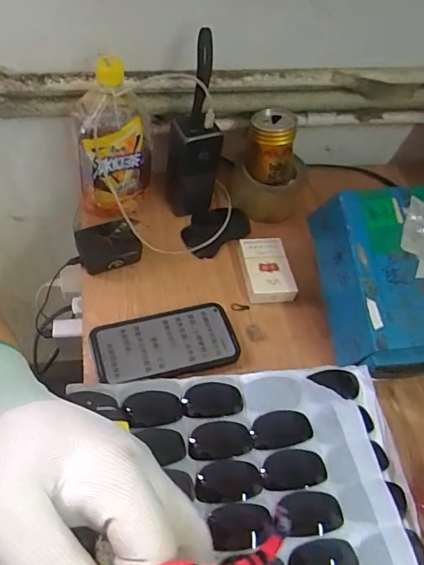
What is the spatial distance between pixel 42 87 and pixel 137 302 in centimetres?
28.6

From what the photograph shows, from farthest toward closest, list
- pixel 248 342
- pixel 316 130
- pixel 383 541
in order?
pixel 316 130, pixel 248 342, pixel 383 541

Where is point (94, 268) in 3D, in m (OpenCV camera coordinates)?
(-0.152, -0.017, 0.575)

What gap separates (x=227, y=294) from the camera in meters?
0.589

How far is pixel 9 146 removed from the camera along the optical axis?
618 mm

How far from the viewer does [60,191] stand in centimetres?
69.5

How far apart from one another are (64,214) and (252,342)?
38.3 centimetres

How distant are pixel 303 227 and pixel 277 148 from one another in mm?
116

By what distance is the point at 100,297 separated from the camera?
0.569 meters

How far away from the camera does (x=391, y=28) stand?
0.794 meters

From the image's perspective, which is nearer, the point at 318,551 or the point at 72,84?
the point at 318,551

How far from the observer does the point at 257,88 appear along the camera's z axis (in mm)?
641

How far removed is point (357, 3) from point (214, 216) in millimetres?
326

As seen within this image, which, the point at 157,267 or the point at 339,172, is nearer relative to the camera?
the point at 157,267

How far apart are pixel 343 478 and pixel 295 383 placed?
0.089 meters

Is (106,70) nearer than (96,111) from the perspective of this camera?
Yes

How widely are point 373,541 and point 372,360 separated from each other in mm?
171

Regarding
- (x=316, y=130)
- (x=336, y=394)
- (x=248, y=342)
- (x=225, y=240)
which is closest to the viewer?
(x=336, y=394)

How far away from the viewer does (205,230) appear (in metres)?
0.653

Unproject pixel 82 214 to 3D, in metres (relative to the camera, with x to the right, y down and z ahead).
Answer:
(-0.184, -0.094, 0.638)

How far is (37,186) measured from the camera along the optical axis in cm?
69.0

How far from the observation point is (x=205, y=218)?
0.667 metres

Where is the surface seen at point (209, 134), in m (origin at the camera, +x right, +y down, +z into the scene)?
(-0.006, -0.175, 0.569)
